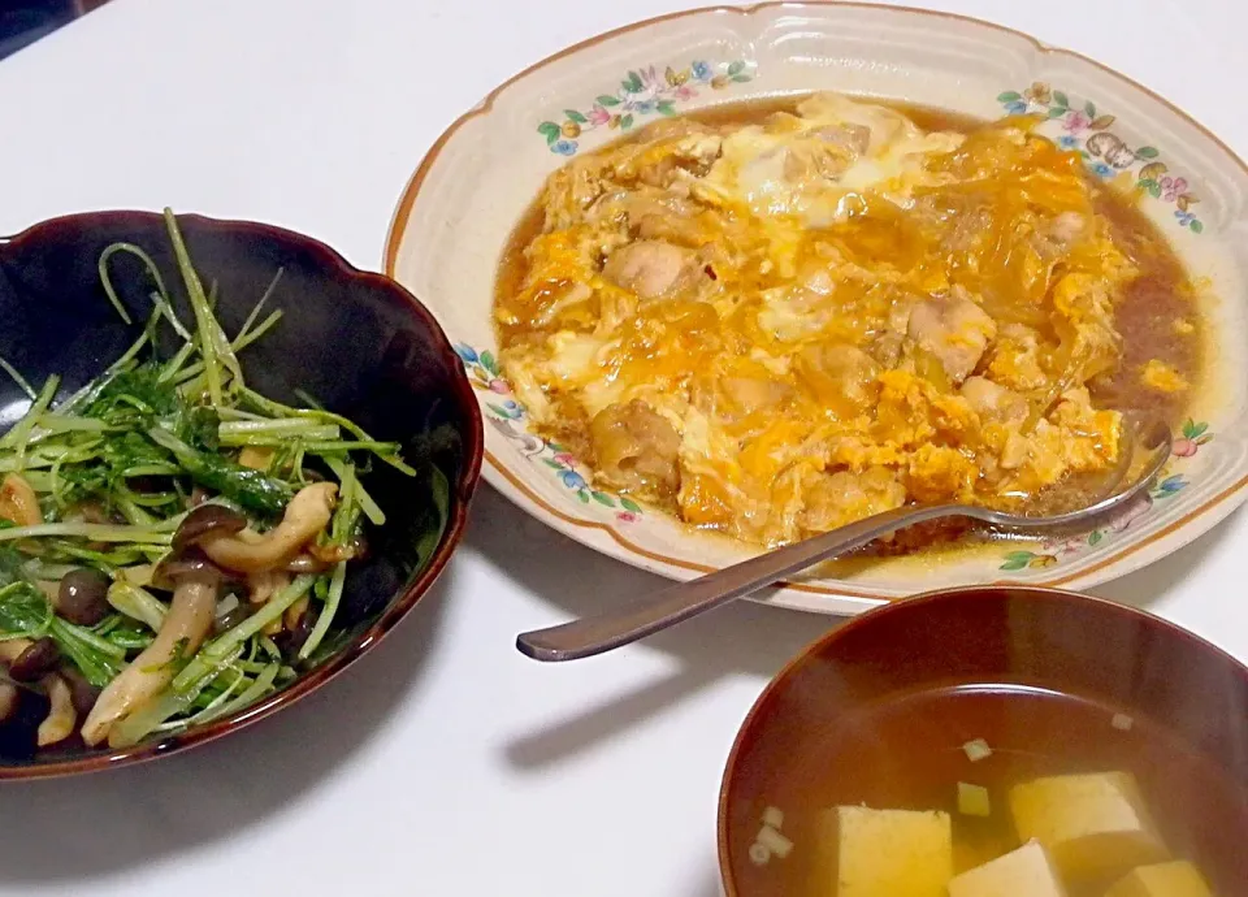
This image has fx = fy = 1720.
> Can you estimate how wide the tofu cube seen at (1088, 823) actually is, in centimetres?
2.5cm
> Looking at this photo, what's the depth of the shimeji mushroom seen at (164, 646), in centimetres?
41.7cm
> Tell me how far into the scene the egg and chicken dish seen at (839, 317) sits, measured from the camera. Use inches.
21.6in
